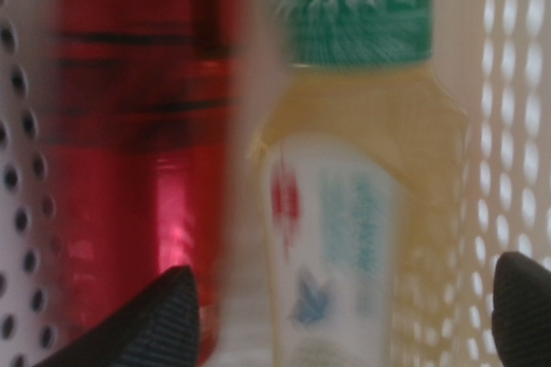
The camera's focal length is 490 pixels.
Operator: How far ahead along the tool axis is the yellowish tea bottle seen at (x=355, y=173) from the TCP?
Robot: 7.2 cm
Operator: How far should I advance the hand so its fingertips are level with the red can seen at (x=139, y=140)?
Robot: 7.7 cm
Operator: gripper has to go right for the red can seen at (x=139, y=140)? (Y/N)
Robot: N
